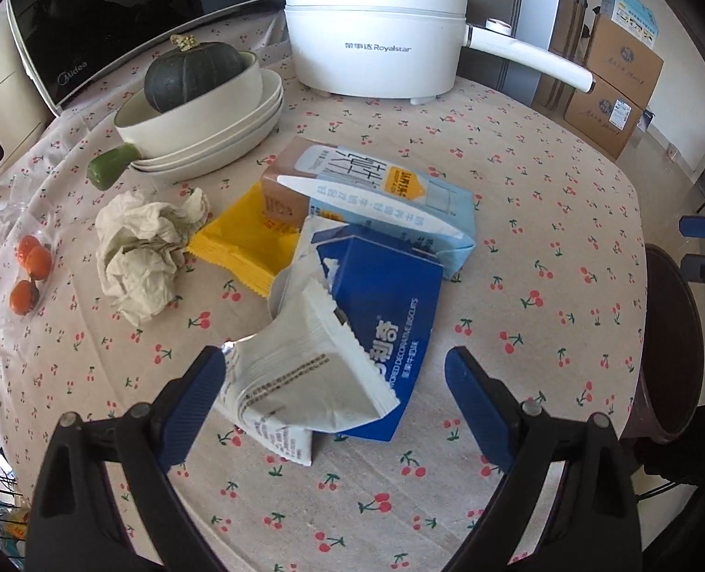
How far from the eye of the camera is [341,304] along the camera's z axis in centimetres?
12.1

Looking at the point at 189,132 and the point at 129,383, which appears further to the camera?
the point at 189,132

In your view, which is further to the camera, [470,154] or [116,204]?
[470,154]

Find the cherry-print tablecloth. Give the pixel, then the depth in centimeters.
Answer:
(532,240), 18.3 centimeters

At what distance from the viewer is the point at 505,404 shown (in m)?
0.073

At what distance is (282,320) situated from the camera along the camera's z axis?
12.5 cm

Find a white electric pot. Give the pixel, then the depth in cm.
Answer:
[373,41], 20.1 cm

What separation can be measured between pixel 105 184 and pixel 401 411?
0.258m

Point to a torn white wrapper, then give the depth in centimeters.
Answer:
[309, 379], 10.6 centimeters

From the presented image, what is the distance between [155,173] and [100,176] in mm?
50

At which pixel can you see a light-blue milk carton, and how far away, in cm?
(392, 198), 13.9 cm

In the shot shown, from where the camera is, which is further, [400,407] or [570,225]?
[570,225]

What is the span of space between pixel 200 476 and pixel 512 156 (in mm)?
364

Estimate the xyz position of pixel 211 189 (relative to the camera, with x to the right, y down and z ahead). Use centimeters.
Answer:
(-11.8, -8.0, 20.9)

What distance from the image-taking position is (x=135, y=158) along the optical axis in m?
0.171

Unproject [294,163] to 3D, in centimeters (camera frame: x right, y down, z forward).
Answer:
(-3.1, -6.7, 14.4)

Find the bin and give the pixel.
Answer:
[667, 352]

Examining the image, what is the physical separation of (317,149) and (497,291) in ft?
0.460

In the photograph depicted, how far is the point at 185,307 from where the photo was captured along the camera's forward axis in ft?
0.548

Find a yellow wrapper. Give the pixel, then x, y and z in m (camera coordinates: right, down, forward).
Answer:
(248, 245), at (-0.059, -0.023, 0.154)

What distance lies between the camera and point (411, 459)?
129mm

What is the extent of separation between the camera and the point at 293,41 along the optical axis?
0.237 metres

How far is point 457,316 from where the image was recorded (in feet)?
0.515
